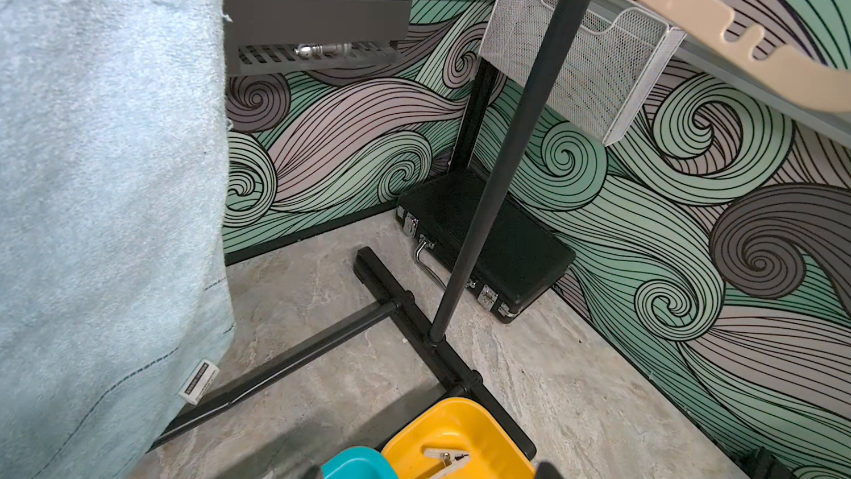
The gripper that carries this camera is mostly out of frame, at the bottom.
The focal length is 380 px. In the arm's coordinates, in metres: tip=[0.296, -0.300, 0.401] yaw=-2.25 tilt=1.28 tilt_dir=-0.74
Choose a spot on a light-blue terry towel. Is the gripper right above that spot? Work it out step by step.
Light-blue terry towel: at (37, 206)
Going straight down, the gripper lands: below the image
Offset right in the image ≈ -0.148 m
Offset up in the image ≈ 0.083 m
Image right, in the arm's axes = (cos(yaw), sin(yaw)) = (cos(-2.25), sin(-2.25)) = (-0.628, -0.778)
Image up, in the arm's axes = (-sin(yaw), cos(yaw)) = (0.778, -0.628)
Move = offset right * image right + offset up * image up = -0.148 * (-0.628, -0.778) + 0.083 * (0.778, -0.628) = (0.158, 0.063) m
Goal = tip + move = (0.296, -0.300) + (0.158, 0.063) = (0.454, -0.237) m
Distance to move = sqrt(0.158^2 + 0.063^2) = 0.170 m
Lined up (within 0.02 m)? 0.170 >= 0.02, so no
